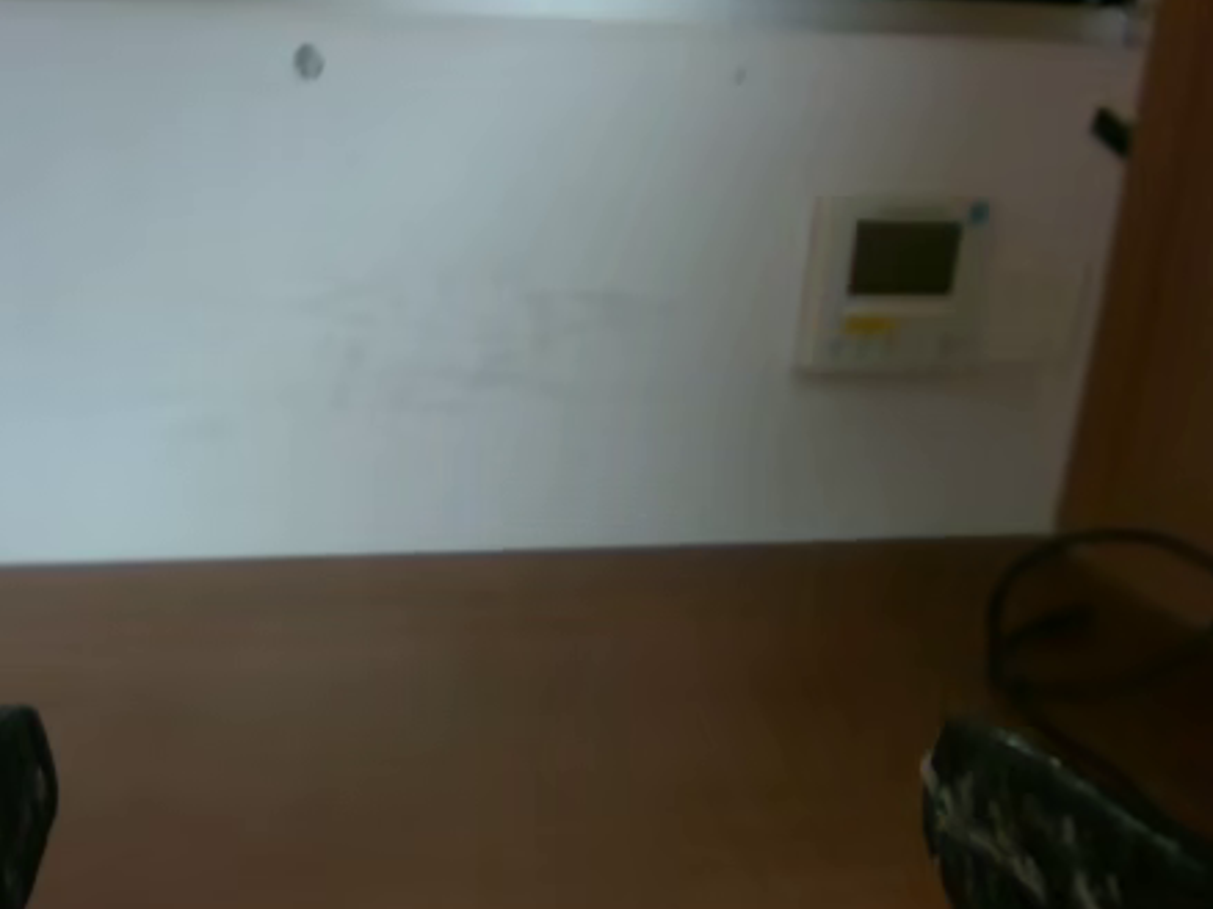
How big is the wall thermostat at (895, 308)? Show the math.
True size ≈ 12.3 cm
Edge pixels: (895, 200), (895, 368)
Size in pixels = 368 - 200 = 168 px
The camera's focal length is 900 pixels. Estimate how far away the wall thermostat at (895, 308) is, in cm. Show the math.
Distance from the camera = focal length · true size / size in pixels = 900 · 12.3 / 168 = 65.9 cm
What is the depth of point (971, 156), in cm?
63.0
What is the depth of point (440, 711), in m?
0.488
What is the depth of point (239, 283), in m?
0.596
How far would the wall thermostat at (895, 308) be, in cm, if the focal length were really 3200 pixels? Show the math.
Distance from the camera = focal length · true size / size in pixels = 3200 · 12.3 / 168 = 234.3 cm
